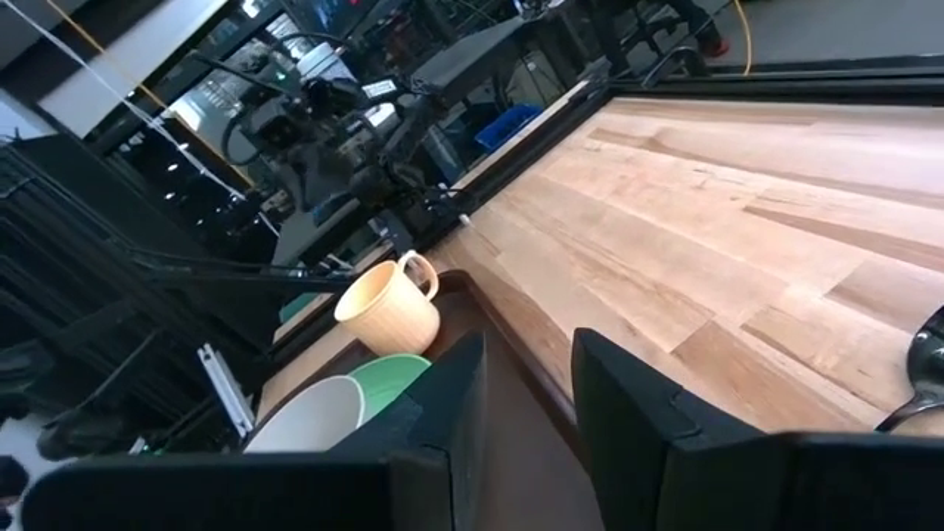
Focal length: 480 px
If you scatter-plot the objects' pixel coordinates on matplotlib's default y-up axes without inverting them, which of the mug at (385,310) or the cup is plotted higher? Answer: The cup.
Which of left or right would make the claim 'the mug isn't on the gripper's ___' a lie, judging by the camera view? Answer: Left.
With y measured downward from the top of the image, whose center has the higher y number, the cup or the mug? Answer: The cup.
